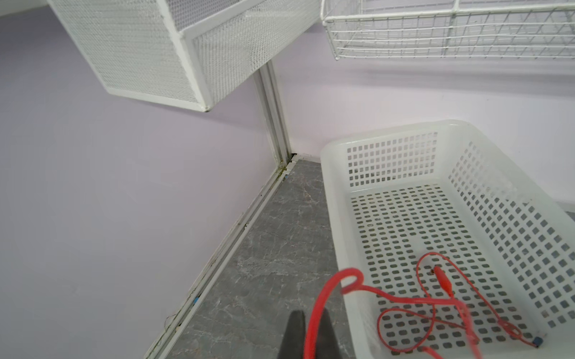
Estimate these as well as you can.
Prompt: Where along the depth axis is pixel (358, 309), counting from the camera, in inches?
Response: Close to 9.4 inches.

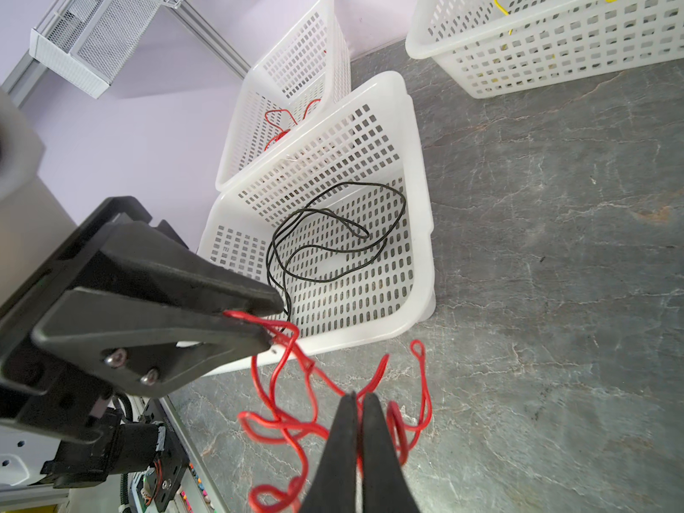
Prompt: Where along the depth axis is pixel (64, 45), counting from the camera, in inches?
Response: Close to 18.7 inches.

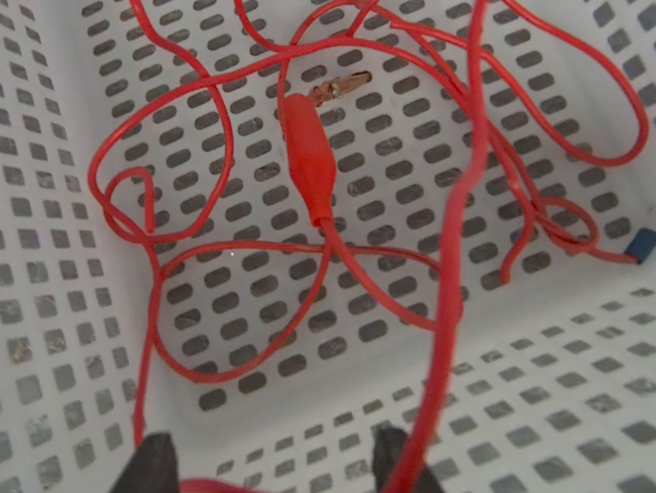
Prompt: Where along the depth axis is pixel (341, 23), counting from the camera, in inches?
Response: Close to 8.3 inches.

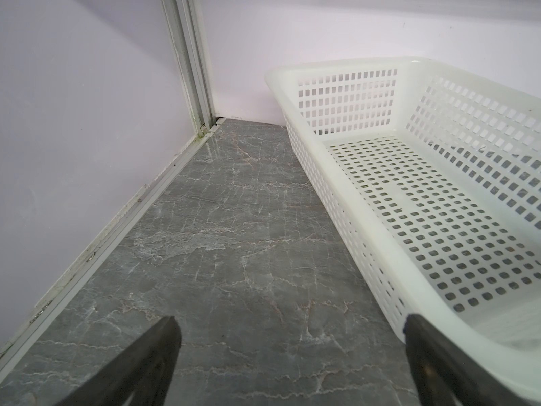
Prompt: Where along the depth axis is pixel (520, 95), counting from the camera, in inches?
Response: Close to 8.9 inches.

